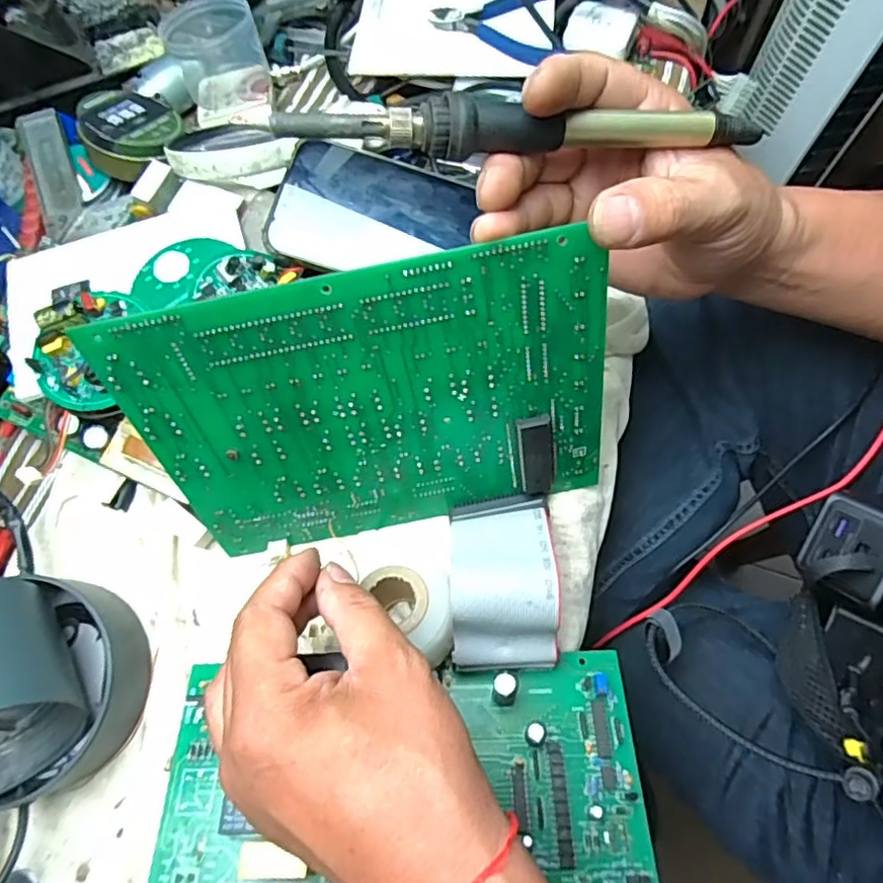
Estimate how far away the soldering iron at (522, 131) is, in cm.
22.5
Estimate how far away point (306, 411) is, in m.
0.281
